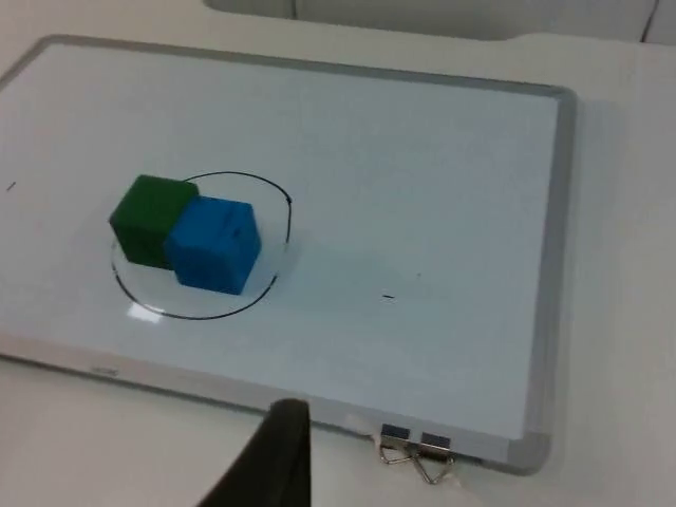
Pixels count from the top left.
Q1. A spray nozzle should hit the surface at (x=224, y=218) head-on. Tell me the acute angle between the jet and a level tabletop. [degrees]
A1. 88 degrees

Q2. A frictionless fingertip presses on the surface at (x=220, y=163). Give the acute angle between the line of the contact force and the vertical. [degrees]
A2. 1 degree

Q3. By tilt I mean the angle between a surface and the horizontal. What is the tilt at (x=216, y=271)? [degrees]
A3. 90 degrees

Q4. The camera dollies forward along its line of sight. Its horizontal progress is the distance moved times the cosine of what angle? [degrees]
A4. 48 degrees

